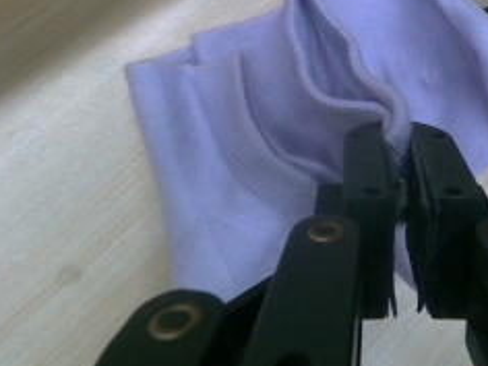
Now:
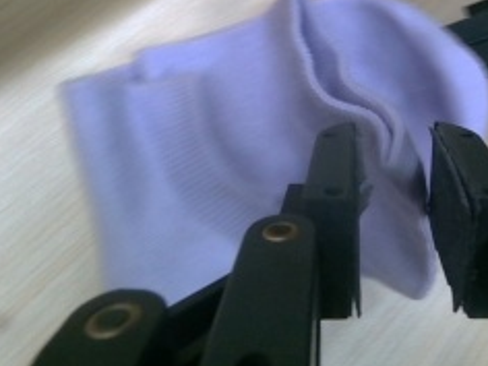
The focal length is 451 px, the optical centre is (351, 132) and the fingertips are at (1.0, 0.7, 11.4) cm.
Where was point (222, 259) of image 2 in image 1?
[270, 225]
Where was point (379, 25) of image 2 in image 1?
[420, 6]
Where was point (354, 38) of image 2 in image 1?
[396, 18]
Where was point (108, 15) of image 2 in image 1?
out of view
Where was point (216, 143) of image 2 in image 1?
[264, 119]
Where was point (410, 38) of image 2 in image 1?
[450, 18]
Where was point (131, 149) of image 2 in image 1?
[188, 124]
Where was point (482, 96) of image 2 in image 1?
out of view
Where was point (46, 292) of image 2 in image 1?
[113, 247]
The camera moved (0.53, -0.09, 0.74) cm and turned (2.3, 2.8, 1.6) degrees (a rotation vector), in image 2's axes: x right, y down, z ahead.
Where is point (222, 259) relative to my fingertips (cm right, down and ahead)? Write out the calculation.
In image 1: (270, 225)
Lens distortion: small
With the camera's turn undone = (270, 225) rotated by (-2.3, -2.8, -1.6) degrees = (249, 248)
Shift in x = 249 - 222 = 27 px
Pixels from centre = 249 - 351 = -102 px
Depth = (focal length · move right - pixels from centre · move ahead) / shift = (451 · 0.53 - (-102) · 0.74) / 27 = (239.03 - (-75.48)) / 27 = 314.51 / 27 = 11.6 cm
Right of the camera = (x - centre x) · depth / focal length = (222 - 351) · 11.6 / 451 = -3.3 cm
Down from the camera = (y - centre y) · depth / focal length = (259 - 132) · 11.6 / 451 = 3.3 cm
From the fingertips = (right, down, depth) - fingertips = (-3.3, 3.3, 11.6) - (1.0, 0.7, 11.4) = (-4.3, 2.6, 0.2) cm
Between the fingers? no
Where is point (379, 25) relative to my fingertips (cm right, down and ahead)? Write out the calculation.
In image 1: (420, 6)
Lens distortion: small
With the camera's turn undone = (420, 6) rotated by (-2.3, -2.8, -1.6) degrees = (394, 24)
Shift in x = 394 - 379 = 15 px
Pixels from centre = 394 - 351 = 43 px
Depth = (focal length · move right - pixels from centre · move ahead) / shift = (451 · 0.53 - 43 · 0.74) / 15 = (239.03 - 31.82) / 15 = 207.21 / 15 = 13.8 cm
Right of the camera = (x - centre x) · depth / focal length = (379 - 351) · 13.8 / 451 = 0.9 cm
Down from the camera = (y - centre y) · depth / focal length = (25 - 132) · 13.8 / 451 = -3.3 cm
From the fingertips = (right, down, depth) - fingertips = (0.9, -3.3, 13.8) - (1.0, 0.7, 11.4) = (-0.1, -4.0, 2.4) cm
Between the fingers? no
